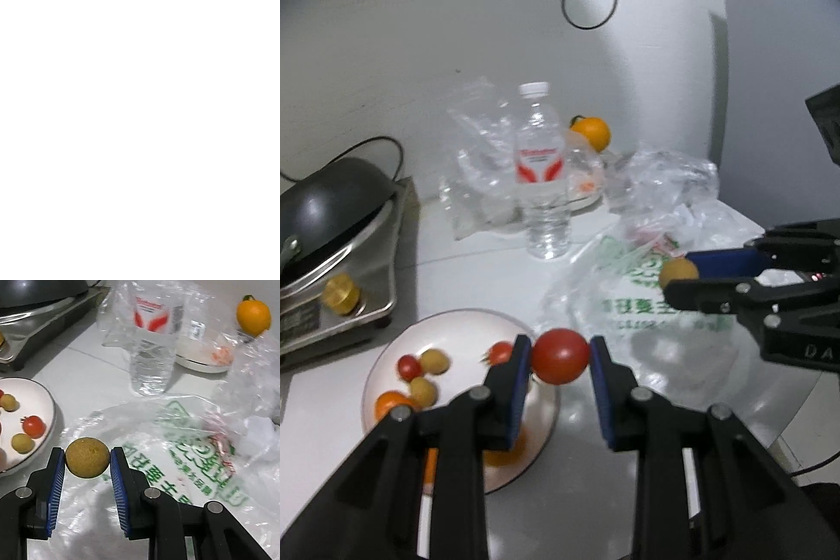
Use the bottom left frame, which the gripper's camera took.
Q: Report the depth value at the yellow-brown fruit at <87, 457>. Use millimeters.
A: Approx. 112 mm.
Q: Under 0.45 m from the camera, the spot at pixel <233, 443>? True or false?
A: True.
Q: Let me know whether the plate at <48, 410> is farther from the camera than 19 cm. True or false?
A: True.
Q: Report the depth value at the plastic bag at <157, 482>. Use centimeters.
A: Approx. 23.8 cm.
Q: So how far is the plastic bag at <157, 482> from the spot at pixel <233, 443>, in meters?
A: Approx. 0.104 m.
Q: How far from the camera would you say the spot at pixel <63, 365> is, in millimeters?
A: Approx. 371 mm.
